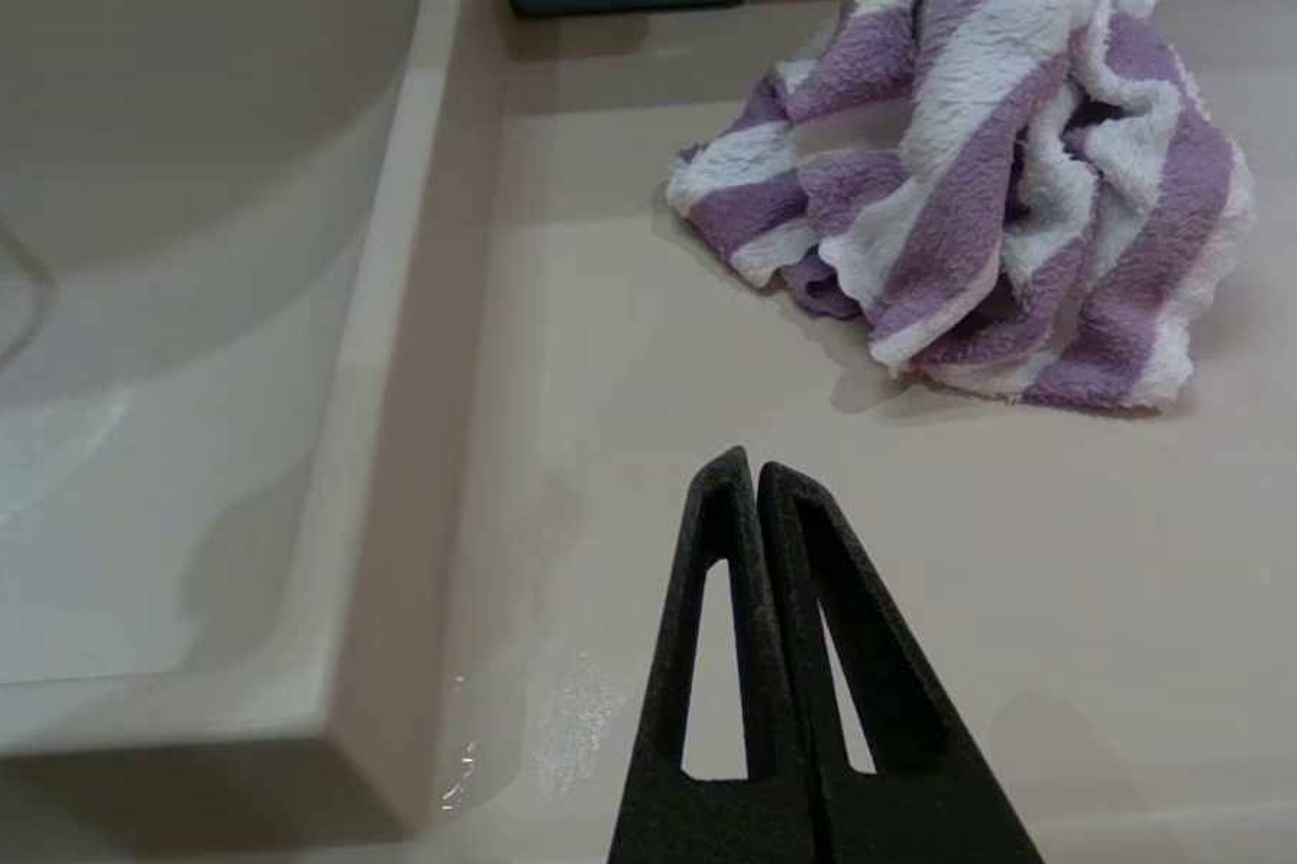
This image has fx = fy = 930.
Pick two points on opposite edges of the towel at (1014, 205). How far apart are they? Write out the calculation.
True size: about 17.2 cm
Edge pixels: (670, 205), (1254, 205)
Size in the image = 1254 - 670 = 584 px
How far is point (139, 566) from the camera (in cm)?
30.1
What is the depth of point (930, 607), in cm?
23.6
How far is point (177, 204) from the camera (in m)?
0.393
